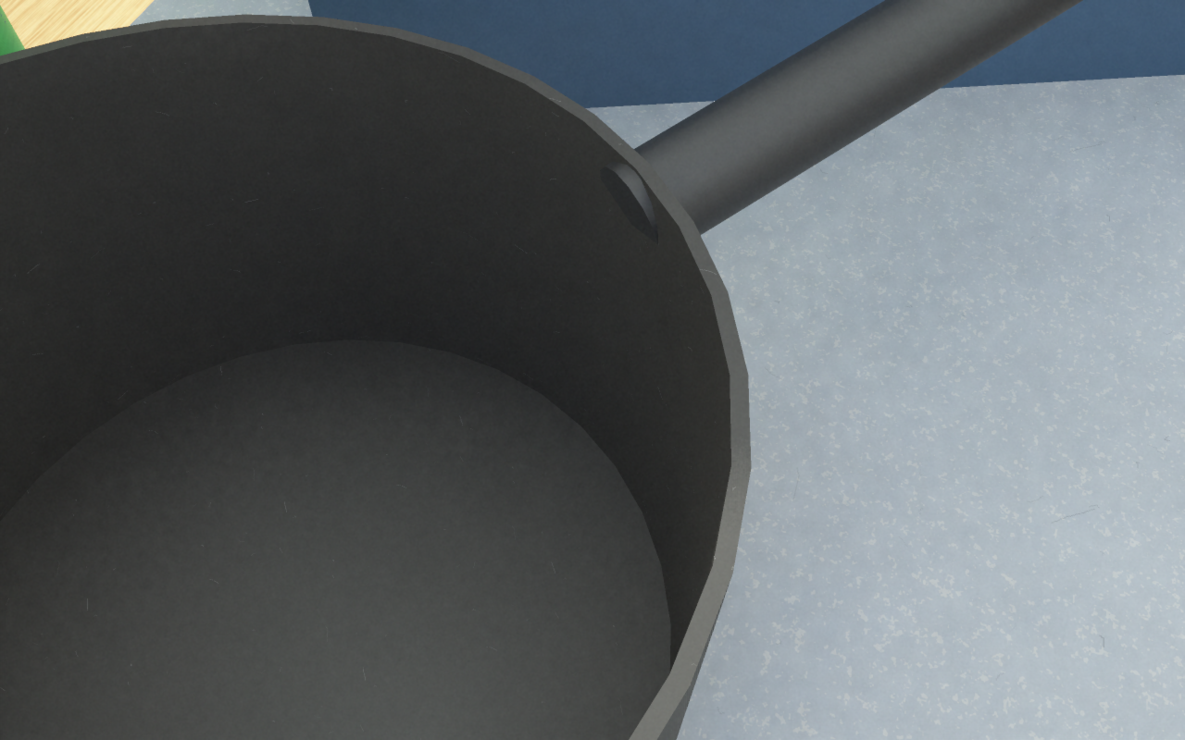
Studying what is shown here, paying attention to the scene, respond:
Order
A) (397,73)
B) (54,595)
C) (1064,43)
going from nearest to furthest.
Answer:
(397,73) → (54,595) → (1064,43)

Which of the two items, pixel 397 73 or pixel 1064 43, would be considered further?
pixel 1064 43

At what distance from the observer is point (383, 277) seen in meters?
0.28

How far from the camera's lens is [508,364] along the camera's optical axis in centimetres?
28.9

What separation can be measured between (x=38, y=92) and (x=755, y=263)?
210mm

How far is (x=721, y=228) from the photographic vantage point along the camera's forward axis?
33.3 cm

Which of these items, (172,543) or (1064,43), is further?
(1064,43)

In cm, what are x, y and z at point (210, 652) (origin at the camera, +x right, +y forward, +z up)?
(-9.6, 24.4, -7.1)

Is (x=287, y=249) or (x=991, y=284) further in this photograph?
(x=991, y=284)

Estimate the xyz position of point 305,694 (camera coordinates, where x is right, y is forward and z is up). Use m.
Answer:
(-0.070, 0.238, -0.080)

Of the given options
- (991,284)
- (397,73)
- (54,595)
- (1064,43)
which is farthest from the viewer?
(1064,43)

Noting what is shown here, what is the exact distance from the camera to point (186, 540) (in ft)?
0.86

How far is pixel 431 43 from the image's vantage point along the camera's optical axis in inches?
8.20

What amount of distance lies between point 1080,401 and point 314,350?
23.3cm

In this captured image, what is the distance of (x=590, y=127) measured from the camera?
192mm

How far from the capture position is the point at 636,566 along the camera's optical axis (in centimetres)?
25.7

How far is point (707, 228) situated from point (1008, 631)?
0.14 metres

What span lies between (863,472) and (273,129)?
183 millimetres

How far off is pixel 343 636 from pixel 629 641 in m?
0.07

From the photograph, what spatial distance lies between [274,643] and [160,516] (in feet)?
0.17

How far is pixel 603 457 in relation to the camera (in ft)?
0.91

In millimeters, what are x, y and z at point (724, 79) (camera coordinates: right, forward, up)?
(49, 364, 109)

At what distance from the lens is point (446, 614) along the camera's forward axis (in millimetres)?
250
